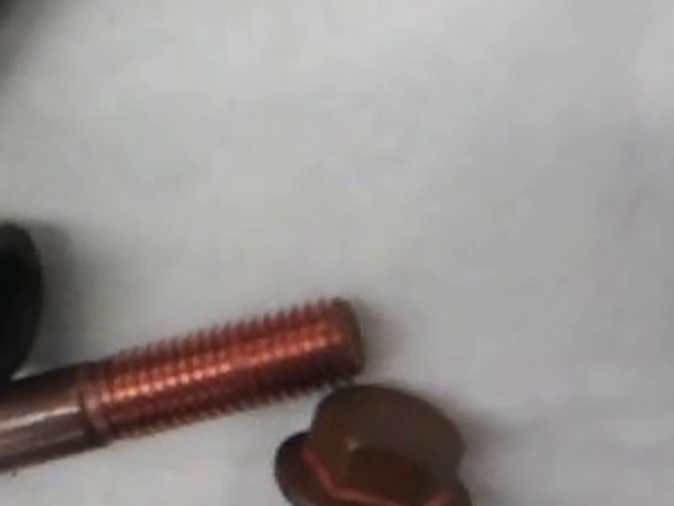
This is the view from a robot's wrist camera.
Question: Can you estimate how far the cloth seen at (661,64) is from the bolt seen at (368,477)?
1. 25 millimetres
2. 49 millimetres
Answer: 2. 49 millimetres

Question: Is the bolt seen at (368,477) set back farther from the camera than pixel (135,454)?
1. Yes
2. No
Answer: 2. No

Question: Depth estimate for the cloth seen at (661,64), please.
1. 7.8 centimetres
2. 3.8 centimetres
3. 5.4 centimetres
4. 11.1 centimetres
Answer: 4. 11.1 centimetres

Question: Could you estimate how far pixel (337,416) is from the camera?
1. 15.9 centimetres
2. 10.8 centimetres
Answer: 2. 10.8 centimetres

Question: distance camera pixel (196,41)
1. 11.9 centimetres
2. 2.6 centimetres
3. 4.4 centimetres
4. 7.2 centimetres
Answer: 1. 11.9 centimetres

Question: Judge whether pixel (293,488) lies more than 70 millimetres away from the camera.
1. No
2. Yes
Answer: 2. Yes

